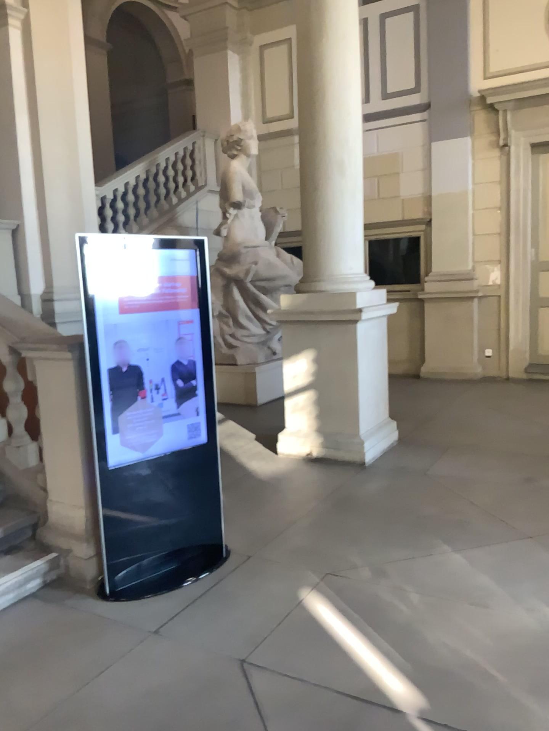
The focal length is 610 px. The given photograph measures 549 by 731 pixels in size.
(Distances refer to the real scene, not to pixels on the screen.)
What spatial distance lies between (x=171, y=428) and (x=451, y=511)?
1935 millimetres

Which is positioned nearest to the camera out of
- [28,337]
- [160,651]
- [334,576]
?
[160,651]

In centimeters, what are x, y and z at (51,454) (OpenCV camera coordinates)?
(-121, 53, 334)

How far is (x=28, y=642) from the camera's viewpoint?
2.71 metres

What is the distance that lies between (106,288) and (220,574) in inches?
63.9

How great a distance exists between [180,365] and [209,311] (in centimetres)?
92

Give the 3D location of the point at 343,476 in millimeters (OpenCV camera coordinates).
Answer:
(553, 947, 4844)

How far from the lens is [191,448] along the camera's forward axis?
11.2ft

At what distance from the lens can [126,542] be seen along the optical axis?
10.3ft

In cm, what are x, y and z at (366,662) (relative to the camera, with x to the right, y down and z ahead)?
(37, 123, 245)

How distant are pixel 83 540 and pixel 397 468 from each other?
8.56 feet

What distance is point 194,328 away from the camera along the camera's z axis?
133 inches

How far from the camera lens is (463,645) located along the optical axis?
100.0 inches

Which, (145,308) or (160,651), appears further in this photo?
(145,308)

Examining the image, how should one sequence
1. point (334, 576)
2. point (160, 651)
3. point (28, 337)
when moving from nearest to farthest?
point (160, 651) → point (334, 576) → point (28, 337)

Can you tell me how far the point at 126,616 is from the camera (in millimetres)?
2891

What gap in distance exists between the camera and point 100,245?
3.13 meters

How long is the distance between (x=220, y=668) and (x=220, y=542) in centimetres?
102

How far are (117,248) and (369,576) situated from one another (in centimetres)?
214

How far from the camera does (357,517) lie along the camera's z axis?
3986 millimetres

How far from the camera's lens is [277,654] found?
8.35ft
